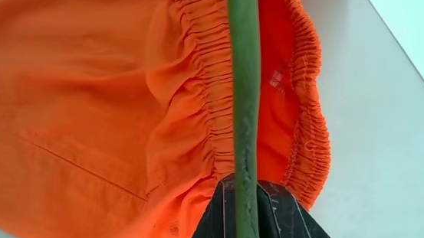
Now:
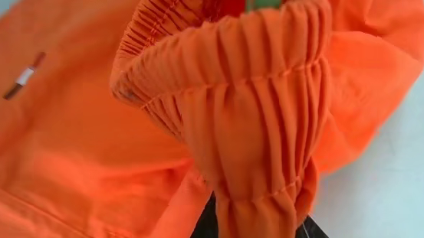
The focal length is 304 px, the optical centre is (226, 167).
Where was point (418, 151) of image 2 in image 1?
out of view
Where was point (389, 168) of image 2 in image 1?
out of view
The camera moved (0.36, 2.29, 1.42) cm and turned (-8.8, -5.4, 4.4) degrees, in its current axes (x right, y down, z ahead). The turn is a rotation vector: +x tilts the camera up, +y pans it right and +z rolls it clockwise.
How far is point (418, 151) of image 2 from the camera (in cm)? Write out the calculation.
Match in image 1: out of view, so can't triangulate
Estimated depth ≈ 19.6 cm
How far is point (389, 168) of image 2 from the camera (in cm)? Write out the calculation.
Match in image 1: out of view, so can't triangulate
Estimated depth ≈ 19.4 cm
